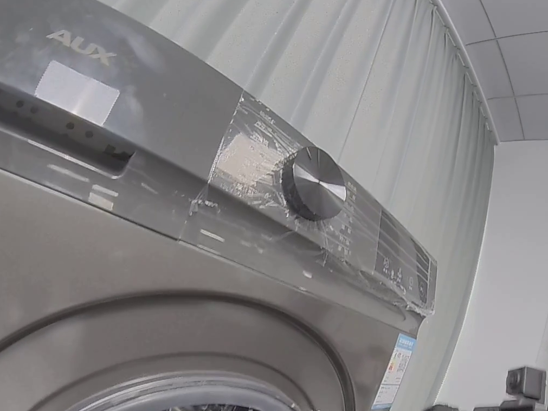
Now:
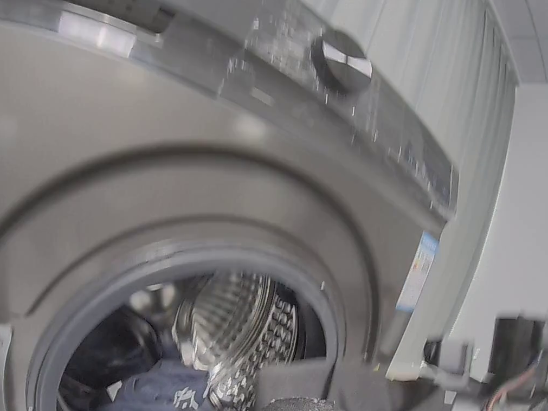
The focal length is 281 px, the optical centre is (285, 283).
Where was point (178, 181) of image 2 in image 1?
[143, 323]
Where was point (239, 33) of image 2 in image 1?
[202, 169]
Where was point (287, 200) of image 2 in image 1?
[255, 330]
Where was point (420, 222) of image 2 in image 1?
[396, 325]
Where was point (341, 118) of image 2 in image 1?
[312, 243]
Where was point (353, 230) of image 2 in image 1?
[325, 348]
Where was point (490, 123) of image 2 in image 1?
[468, 188]
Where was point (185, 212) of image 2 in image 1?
[151, 352]
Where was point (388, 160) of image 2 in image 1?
[361, 276]
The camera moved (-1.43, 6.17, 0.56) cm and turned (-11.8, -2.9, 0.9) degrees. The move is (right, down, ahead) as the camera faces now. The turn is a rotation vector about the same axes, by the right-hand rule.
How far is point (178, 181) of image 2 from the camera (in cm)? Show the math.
Same point in image 1: (143, 323)
Lens distortion: too large to triangulate
Estimated depth ≈ 18.0 cm
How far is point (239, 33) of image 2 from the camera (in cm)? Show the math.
Same point in image 1: (202, 169)
Lens distortion: too large to triangulate
Estimated depth ≈ 14.6 cm
